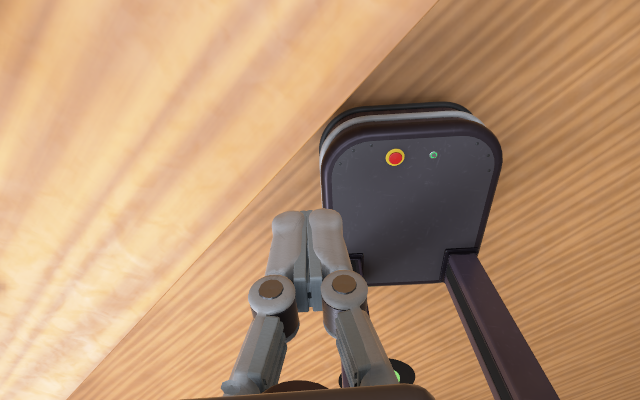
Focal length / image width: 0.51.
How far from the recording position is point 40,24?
27.4cm

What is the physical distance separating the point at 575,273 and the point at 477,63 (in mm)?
1091

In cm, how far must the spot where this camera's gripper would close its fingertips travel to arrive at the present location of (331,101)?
22.0

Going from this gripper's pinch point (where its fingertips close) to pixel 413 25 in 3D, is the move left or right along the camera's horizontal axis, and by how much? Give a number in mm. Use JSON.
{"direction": "right", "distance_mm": 81}

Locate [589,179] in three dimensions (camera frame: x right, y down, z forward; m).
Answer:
(0.973, -0.074, 1.222)

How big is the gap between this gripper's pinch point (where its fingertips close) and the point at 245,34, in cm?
22.9

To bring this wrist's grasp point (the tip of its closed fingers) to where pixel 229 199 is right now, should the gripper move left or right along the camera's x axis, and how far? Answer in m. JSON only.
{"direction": "left", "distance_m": 0.095}

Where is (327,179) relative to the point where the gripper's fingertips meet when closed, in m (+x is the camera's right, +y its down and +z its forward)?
(0.024, -0.070, 0.780)

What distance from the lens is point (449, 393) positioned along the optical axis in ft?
6.656

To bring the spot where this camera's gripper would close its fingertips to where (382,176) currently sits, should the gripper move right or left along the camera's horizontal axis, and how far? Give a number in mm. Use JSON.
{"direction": "right", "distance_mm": 169}

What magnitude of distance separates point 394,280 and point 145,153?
93.1 cm

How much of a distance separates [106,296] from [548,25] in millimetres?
1215

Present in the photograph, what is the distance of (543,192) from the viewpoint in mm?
1250

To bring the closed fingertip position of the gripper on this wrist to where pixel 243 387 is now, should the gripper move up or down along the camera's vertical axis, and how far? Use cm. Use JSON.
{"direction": "down", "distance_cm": 2.5}

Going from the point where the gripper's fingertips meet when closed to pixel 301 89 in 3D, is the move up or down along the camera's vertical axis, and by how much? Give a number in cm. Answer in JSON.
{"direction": "up", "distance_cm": 11.5}

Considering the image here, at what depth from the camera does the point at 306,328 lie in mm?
1672

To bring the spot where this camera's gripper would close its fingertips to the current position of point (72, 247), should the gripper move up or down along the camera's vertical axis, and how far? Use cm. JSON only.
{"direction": "down", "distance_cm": 4.1}

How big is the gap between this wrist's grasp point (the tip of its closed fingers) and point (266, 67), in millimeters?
223

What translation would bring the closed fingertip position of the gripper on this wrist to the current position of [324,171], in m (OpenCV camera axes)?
(0.016, -0.091, 0.771)

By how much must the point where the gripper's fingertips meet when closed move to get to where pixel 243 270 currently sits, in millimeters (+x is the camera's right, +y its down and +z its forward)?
(-324, 286, 1331)
